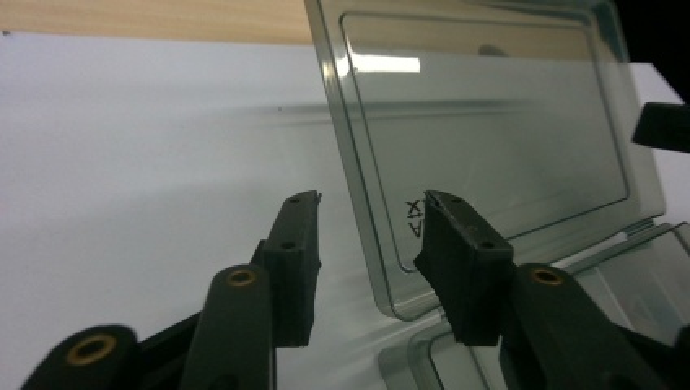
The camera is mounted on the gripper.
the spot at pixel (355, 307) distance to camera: 6.0in.
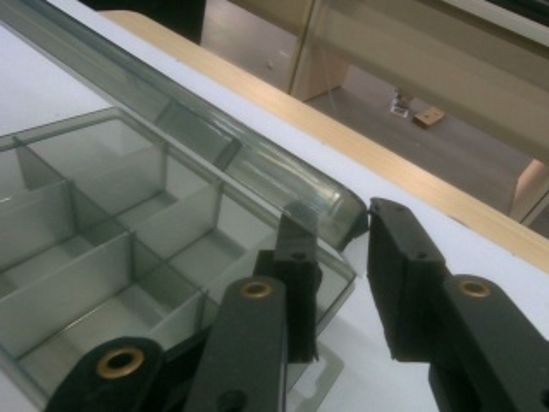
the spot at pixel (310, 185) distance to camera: 3.7in.
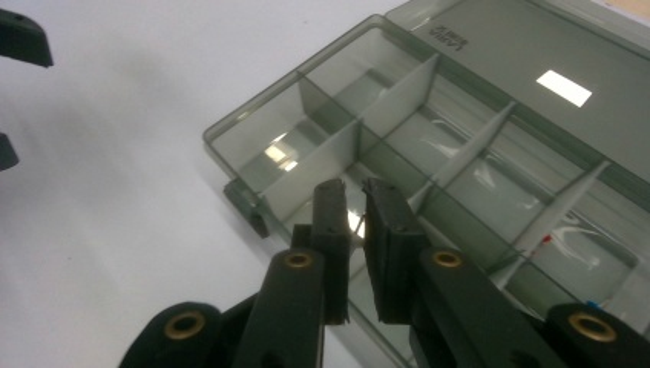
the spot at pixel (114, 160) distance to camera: 8.7in.
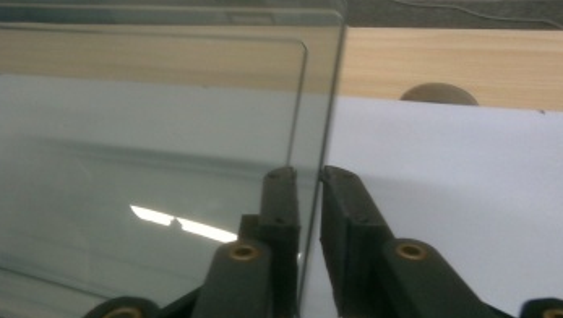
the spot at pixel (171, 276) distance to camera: 6.3in.
